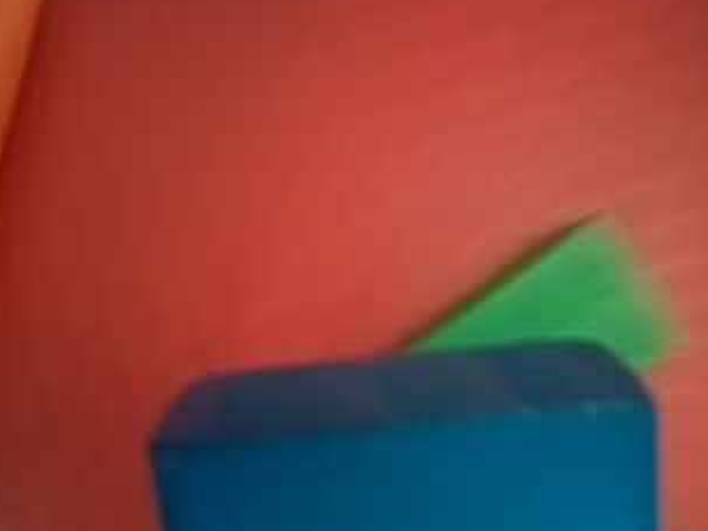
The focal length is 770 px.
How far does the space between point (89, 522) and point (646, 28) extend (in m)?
0.15

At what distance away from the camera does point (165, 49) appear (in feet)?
0.51

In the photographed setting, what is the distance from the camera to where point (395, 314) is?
0.15 metres

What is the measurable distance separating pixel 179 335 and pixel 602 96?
0.316 feet

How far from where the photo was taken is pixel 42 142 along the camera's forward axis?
0.16m

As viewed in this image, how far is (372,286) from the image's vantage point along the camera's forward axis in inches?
6.03

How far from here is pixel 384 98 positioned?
0.15 meters

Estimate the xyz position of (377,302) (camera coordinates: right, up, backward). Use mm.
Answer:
(4, -7, -153)

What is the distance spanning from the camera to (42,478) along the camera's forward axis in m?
0.15

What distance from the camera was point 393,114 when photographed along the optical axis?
0.505 ft

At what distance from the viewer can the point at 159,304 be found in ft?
0.51

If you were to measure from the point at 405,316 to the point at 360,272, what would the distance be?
12 millimetres

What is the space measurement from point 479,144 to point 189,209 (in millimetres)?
58

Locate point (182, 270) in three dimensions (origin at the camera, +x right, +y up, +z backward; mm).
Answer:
(-34, -1, -154)

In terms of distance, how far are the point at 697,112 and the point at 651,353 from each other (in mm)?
50

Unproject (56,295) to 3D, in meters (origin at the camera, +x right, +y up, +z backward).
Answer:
(-0.058, -0.006, -0.155)

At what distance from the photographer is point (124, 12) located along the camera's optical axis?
155mm
